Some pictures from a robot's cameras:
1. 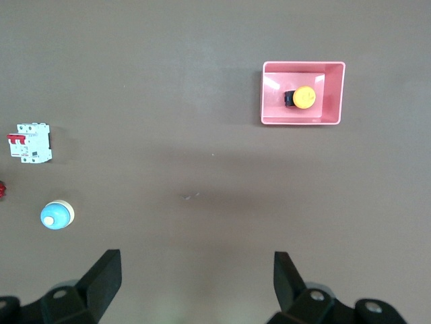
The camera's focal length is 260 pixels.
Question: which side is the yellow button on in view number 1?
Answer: Right.

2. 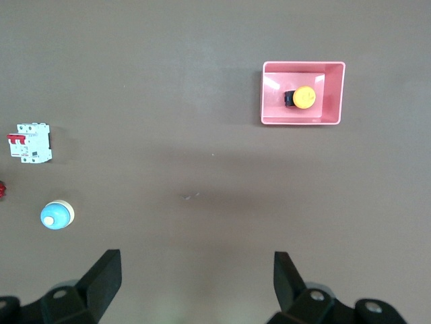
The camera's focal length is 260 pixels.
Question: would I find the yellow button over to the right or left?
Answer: Right.

